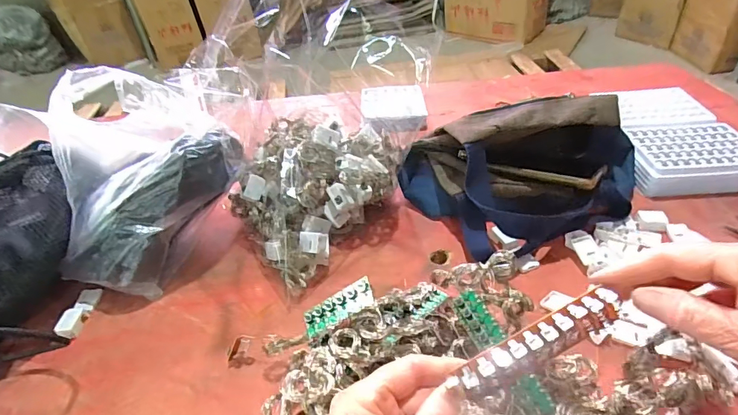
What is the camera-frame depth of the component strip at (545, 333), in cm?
24.6
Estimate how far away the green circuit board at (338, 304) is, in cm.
32.1
